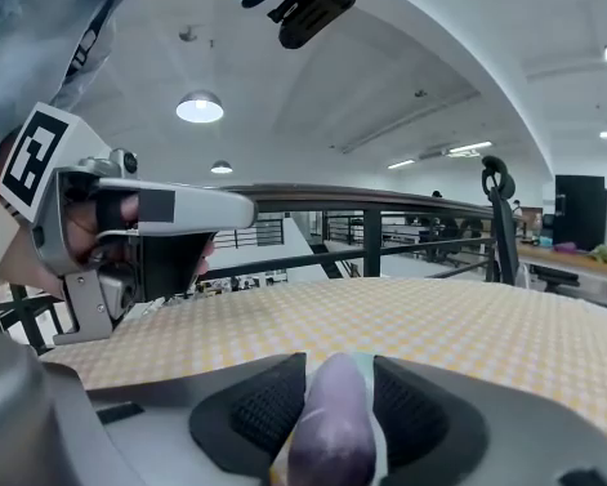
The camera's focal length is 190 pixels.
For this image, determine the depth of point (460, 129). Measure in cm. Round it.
About 359 cm
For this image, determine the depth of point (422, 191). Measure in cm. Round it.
About 596 cm
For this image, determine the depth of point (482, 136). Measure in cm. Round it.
About 340 cm
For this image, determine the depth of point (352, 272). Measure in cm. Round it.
About 513 cm
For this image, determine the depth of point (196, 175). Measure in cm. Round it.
About 558 cm
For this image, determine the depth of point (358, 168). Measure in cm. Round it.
About 647 cm
